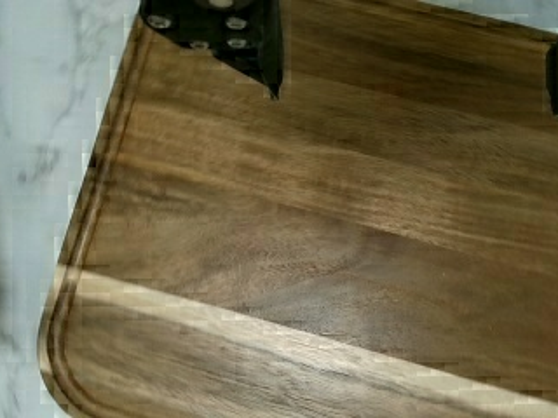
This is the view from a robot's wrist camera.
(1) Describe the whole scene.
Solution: A brown wooden board with rounded corners and a groove along its edge lies on a pale, marble-patterned surface. The wood has wide bands of lighter and darker grain. A black gripper part with screws reaches in from the top, and another dark piece shows at the right edge.
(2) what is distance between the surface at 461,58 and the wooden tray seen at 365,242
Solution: roughly 0.135 m
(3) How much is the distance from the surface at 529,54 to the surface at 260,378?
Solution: Just about 0.265 m.
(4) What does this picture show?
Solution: It shows a close view of an empty wooden cutting board on a light marbled surface, with parts of a black gripper at the edges of the view.
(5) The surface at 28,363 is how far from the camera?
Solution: Maybe 0.349 m.
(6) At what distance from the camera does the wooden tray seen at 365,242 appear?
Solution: That's 0.332 m.
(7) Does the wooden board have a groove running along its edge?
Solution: Yes, it does.
